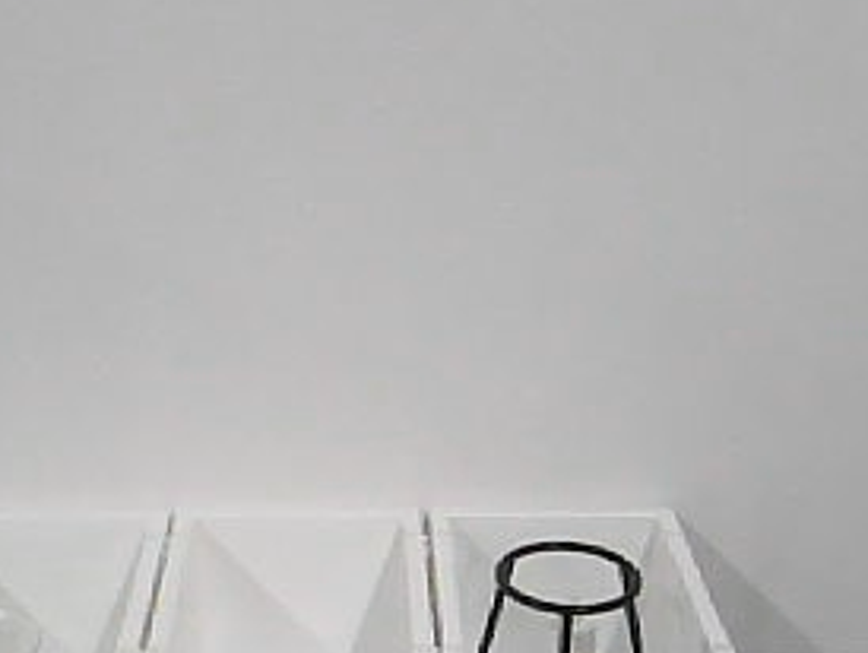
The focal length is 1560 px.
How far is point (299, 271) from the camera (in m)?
0.919
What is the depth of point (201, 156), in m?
0.890
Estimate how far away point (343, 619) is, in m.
1.002
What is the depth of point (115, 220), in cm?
90.1
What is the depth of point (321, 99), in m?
0.877
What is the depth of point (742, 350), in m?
0.935
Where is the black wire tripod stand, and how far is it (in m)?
(568, 575), 0.981 m
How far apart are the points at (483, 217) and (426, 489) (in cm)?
17.4
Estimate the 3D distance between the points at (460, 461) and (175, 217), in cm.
22.8
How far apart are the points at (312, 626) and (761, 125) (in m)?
0.406
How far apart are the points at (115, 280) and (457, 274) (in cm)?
20.1
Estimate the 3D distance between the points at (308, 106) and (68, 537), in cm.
30.1
